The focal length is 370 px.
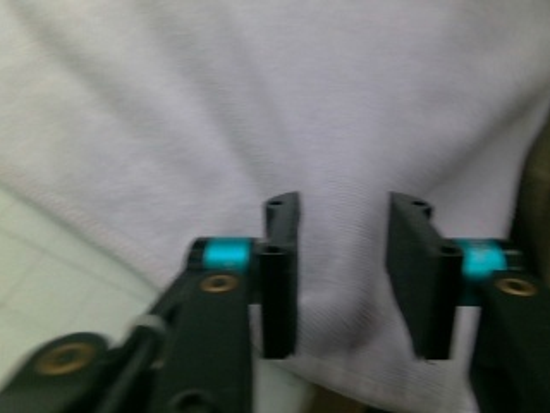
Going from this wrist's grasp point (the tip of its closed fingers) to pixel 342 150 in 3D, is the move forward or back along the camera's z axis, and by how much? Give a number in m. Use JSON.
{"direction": "forward", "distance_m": 0.027}

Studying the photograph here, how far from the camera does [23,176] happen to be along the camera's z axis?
149 mm

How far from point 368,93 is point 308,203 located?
6.6cm

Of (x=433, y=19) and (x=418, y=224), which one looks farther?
(x=433, y=19)

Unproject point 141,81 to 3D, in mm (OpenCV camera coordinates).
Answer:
(-57, -54, 166)

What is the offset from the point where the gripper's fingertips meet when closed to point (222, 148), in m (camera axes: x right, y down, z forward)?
(-0.039, -0.029, 0.030)

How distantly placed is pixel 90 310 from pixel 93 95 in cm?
9.3

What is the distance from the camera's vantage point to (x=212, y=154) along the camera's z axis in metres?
0.141

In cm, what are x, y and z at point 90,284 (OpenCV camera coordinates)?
(-6.0, 2.5, 12.7)

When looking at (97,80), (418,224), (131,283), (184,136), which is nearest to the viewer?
(418,224)

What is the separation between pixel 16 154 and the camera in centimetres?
15.5

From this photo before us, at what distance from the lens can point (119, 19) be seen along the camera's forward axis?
0.606 feet

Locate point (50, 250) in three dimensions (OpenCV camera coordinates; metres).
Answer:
(-0.076, 0.015, 0.134)

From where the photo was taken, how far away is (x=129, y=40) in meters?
0.178

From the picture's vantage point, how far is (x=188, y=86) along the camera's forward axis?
0.537ft

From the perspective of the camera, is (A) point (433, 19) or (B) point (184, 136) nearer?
(B) point (184, 136)

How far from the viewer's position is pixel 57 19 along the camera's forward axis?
0.185 m

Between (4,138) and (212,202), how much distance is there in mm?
97

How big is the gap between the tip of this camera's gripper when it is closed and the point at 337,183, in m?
0.022

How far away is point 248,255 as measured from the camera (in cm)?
8.0

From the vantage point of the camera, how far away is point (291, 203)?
0.098 metres

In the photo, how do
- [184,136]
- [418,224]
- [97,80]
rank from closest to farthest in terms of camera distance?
1. [418,224]
2. [184,136]
3. [97,80]

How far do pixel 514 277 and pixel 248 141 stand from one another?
103 millimetres

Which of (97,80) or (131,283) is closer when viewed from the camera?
(131,283)

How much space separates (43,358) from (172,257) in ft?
0.235

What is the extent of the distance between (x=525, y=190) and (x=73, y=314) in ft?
0.761

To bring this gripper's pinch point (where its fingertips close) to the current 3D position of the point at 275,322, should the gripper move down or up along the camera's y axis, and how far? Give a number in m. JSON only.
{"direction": "down", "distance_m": 0.017}
